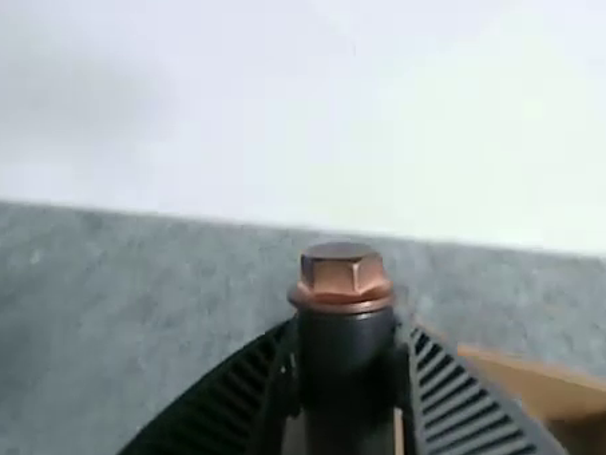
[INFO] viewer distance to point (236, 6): 12 in
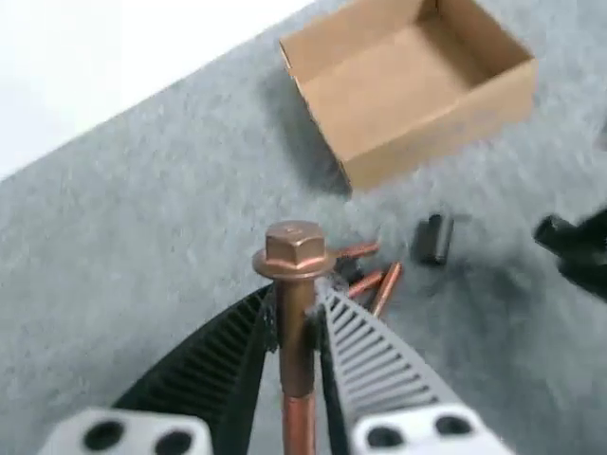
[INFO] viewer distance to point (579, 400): 10 in
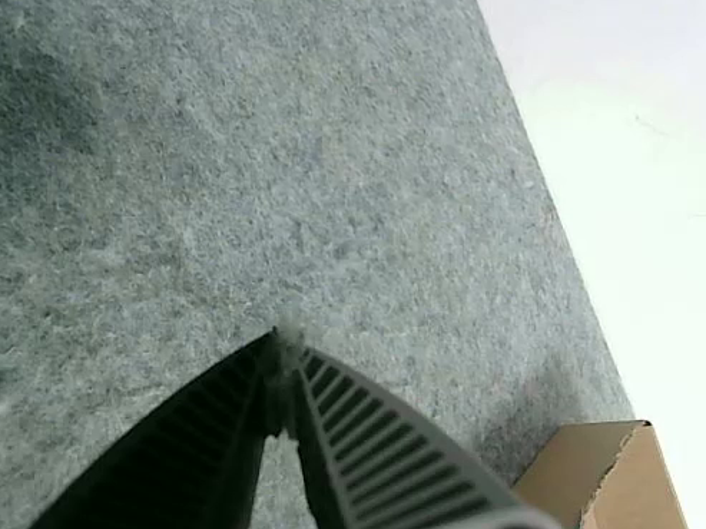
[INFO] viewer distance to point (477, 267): 15 in
